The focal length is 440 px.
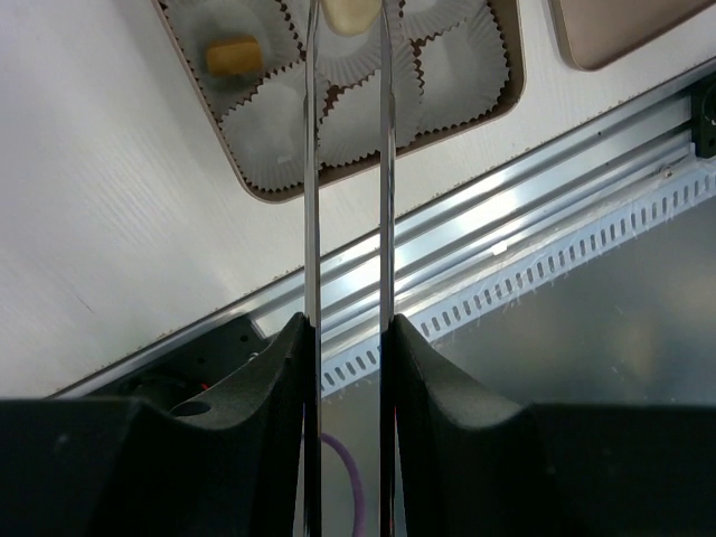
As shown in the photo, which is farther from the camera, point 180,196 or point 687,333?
point 687,333

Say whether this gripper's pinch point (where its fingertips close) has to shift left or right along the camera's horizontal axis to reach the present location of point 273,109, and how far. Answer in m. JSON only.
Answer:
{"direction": "left", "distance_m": 0.053}

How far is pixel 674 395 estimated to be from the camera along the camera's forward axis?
545mm

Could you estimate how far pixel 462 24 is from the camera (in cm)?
27.7

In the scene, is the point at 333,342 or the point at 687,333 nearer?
the point at 333,342

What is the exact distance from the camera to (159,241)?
314mm

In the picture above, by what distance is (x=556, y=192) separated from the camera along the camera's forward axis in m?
0.374

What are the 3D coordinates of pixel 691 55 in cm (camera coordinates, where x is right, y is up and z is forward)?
(26.5, 17.1, 34.6)

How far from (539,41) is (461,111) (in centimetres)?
8.7

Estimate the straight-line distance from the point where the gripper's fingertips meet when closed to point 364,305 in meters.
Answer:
0.230

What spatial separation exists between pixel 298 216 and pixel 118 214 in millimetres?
123

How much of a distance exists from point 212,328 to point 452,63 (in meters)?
0.268

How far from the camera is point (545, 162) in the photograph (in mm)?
359

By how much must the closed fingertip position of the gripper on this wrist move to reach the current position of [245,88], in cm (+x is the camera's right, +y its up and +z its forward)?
(-6.5, 12.8, 11.4)

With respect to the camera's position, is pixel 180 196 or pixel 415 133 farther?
pixel 180 196

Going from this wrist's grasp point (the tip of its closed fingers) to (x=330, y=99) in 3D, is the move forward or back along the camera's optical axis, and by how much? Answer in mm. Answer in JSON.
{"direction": "forward", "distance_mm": 118}

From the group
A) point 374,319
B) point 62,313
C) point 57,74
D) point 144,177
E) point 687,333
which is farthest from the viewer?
point 687,333

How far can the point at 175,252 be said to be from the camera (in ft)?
1.051

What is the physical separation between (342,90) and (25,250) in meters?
0.239

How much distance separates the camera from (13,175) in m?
0.273

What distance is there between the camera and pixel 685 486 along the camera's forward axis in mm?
31

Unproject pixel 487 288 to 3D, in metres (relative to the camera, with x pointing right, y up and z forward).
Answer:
(0.117, -0.016, 0.402)

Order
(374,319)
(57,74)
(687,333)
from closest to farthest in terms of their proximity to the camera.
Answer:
(57,74) < (374,319) < (687,333)

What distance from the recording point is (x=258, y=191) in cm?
28.1

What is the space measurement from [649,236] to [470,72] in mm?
260

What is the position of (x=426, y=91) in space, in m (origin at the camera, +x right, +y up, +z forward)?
(0.045, 0.119, 0.290)

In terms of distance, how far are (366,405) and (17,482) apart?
16.55 inches
